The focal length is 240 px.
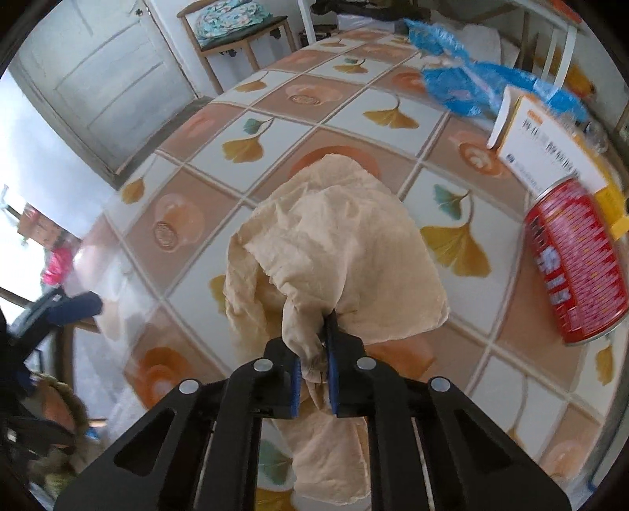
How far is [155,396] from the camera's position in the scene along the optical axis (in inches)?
4.64

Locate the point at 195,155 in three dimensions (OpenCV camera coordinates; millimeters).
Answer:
(-115, -103, 204)

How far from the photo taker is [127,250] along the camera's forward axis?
173mm

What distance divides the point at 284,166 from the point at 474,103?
0.674ft

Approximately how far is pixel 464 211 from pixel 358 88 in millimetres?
180

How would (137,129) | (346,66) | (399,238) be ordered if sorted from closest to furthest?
1. (399,238)
2. (346,66)
3. (137,129)

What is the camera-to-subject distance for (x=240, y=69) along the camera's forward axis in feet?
3.48

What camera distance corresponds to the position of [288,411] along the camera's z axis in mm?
62

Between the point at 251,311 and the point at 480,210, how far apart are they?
158 mm

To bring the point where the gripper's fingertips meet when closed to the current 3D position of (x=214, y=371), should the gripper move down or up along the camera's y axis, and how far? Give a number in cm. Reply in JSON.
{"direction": "down", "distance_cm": 2.8}

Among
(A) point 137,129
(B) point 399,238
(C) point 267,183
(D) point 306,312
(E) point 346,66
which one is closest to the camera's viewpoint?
(D) point 306,312

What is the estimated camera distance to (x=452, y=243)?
0.13 metres

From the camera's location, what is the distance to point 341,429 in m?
0.09

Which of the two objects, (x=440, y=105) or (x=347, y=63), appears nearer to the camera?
(x=440, y=105)

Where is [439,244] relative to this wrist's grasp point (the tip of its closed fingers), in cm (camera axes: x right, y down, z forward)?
(7.5, -4.6, 0.0)

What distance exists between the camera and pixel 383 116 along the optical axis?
0.18 metres

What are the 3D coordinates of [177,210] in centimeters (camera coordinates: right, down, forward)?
(-11.2, -4.2, 17.8)

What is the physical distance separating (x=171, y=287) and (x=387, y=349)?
0.14m

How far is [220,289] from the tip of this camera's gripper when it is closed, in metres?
0.06

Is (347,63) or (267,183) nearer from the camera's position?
(267,183)

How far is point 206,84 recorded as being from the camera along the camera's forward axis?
1116 millimetres

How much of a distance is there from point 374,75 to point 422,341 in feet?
0.95

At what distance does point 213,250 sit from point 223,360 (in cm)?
7.3

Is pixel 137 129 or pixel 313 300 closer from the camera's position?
pixel 313 300

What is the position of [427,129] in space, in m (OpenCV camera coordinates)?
(0.101, -0.113, 0.171)

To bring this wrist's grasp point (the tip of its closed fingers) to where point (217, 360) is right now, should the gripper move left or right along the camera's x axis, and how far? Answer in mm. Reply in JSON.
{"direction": "left", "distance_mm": 56}

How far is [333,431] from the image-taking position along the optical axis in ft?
0.31
